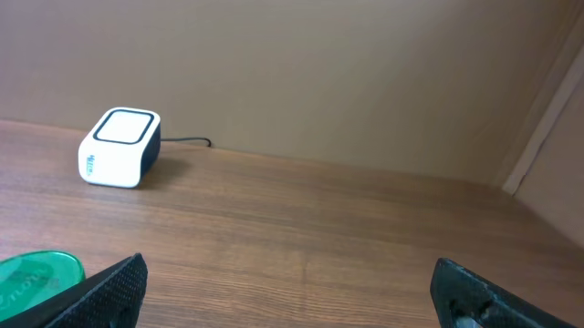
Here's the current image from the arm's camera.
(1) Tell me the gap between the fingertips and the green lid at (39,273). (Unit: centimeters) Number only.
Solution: 20.4
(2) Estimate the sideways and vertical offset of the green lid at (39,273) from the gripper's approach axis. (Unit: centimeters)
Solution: 17.1 left / 8.1 down
